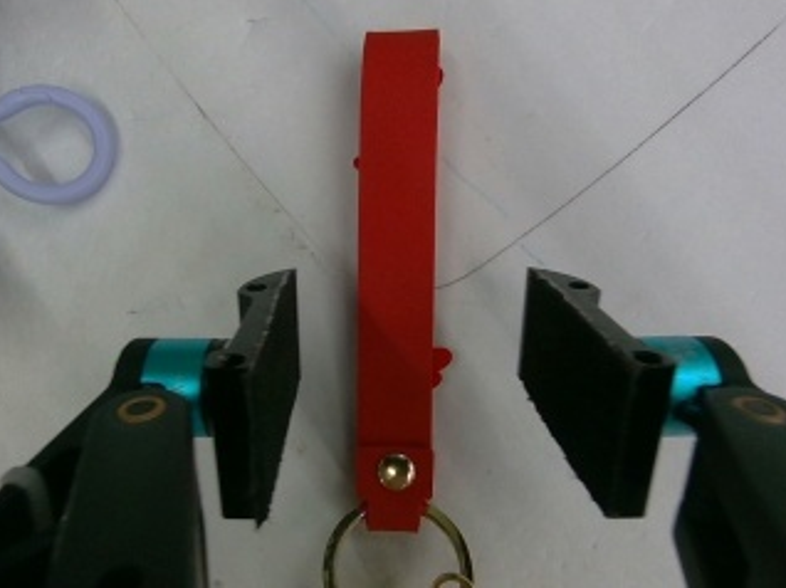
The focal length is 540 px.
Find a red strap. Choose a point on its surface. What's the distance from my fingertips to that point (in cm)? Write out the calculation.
Where the fingertips would meet: at (397, 322), depth ≈ 11.2 cm
Red strap: at (396, 371), depth ≈ 11.1 cm
Ahead = object depth - fingertip depth = 11.1 - 11.2 = -0.1 cm
Right of the fingertips ≈ 0.0 cm
Down from the fingertips ≈ 1.0 cm
Distance = √(ahead² + right² + down²) = √((-0.1)² + 0.0² + 1.0²) = 1.0 cm
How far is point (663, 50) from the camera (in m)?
0.12
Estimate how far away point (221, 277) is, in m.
0.12
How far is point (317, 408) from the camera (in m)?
0.12
